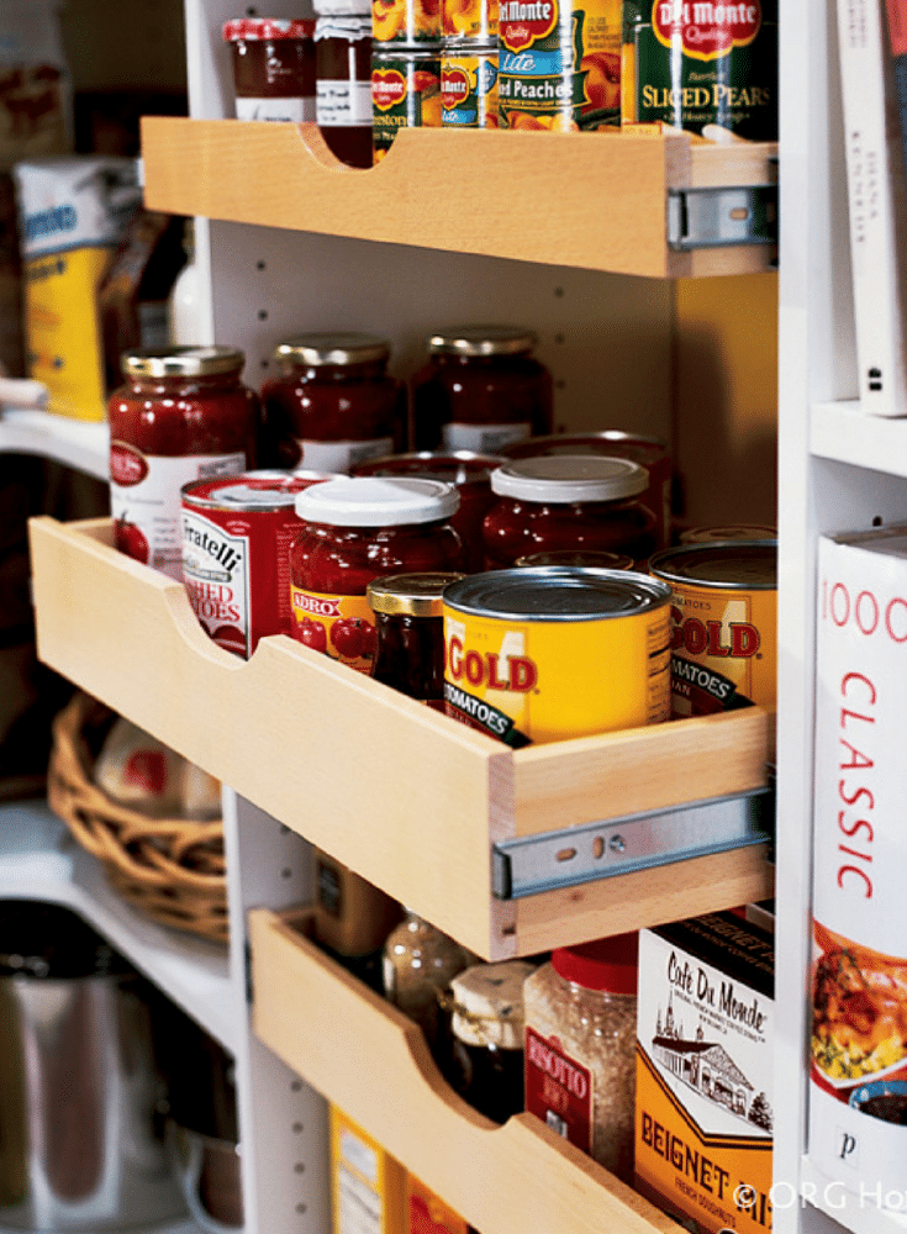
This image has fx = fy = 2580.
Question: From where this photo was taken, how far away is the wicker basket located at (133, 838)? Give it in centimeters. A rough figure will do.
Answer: Around 189 centimeters

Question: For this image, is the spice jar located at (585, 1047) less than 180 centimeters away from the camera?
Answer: Yes

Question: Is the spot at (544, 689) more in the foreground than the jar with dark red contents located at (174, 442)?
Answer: Yes

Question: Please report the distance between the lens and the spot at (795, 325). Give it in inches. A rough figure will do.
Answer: Around 45 inches

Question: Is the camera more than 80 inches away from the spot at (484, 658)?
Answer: No

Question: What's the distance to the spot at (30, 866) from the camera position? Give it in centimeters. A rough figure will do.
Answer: Around 206 centimeters

